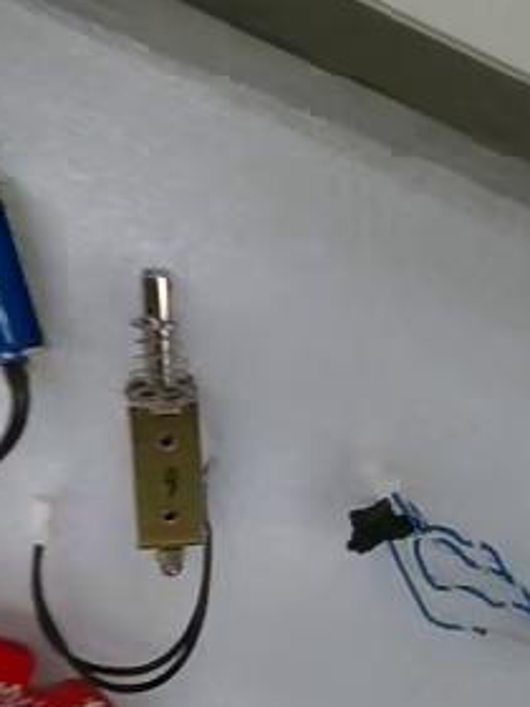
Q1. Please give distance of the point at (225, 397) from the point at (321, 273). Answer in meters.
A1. 0.03 meters

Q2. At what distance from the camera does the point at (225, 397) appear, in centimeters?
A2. Close to 20 centimeters.

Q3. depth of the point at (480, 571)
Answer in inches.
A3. That's 9 inches.

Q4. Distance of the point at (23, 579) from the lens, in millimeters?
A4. Roughly 205 millimeters from the viewpoint.

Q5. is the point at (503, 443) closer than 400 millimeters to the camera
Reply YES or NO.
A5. YES

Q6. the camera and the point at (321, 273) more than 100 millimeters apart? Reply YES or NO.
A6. YES

